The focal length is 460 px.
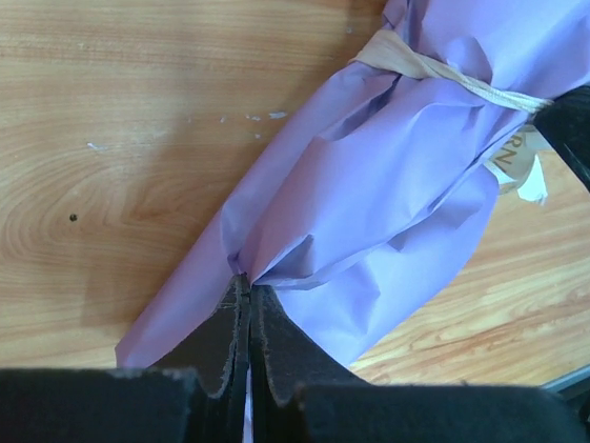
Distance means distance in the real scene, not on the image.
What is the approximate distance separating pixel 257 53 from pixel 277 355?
14.5 cm

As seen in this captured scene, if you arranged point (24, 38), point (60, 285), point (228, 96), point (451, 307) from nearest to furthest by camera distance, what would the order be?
point (24, 38), point (60, 285), point (228, 96), point (451, 307)

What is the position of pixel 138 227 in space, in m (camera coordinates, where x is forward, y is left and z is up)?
(0.177, 0.063, -0.003)

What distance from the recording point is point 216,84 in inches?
7.26

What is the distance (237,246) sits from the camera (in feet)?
0.519

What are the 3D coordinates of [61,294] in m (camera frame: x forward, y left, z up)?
(0.165, 0.089, -0.028)

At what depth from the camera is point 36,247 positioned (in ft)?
0.516

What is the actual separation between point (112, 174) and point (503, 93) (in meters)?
0.139

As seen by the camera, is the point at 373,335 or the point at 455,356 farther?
the point at 455,356

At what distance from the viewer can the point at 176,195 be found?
7.24 inches

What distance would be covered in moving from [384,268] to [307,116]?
0.063 meters

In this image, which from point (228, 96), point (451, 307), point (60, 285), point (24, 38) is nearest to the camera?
point (24, 38)

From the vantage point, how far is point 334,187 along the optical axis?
0.134 m

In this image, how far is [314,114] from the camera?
0.170m

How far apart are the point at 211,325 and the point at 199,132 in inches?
4.21

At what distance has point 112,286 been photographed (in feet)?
0.577

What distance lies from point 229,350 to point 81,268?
0.109m

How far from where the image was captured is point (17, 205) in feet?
0.498

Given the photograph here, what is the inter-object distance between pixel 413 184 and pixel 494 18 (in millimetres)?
58

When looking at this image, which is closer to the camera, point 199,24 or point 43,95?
point 43,95

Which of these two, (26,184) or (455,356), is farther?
(455,356)

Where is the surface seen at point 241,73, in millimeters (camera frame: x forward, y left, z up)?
(189, 23, 62)

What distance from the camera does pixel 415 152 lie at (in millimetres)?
147
